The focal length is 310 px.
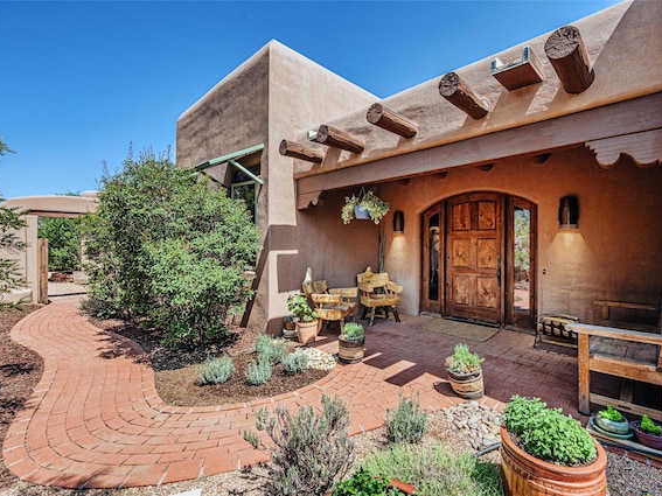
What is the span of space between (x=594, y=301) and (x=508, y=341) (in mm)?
1402

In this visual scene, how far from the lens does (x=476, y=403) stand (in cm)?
327

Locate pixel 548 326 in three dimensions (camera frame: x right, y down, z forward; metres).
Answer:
(3.45, 1.24, 4.98)

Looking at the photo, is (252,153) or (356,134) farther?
(252,153)

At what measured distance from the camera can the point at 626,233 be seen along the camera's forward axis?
4.75 meters

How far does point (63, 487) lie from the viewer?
2172 mm

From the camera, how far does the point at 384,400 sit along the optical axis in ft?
11.0

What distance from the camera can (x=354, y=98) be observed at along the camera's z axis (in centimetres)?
753

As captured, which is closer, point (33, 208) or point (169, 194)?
point (169, 194)

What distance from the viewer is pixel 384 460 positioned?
2.11 metres

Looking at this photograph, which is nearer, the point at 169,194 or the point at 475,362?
the point at 475,362

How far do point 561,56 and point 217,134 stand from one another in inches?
261

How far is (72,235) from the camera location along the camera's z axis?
12639mm

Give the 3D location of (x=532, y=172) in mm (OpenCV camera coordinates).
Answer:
(3581, -1351, 5550)

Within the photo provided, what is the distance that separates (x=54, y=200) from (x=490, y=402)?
13113mm

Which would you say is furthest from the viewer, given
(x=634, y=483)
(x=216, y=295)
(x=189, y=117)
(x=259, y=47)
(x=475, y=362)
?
(x=189, y=117)

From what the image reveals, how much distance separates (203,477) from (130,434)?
109 cm

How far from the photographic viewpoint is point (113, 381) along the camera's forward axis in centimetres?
397

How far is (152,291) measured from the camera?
4.92 m

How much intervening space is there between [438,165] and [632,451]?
333 cm

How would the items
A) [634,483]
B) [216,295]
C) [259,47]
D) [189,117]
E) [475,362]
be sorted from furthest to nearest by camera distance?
[189,117], [259,47], [216,295], [475,362], [634,483]

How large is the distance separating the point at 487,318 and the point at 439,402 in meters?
3.46

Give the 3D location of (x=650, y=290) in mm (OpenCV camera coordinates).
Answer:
(4657, 609, 4573)
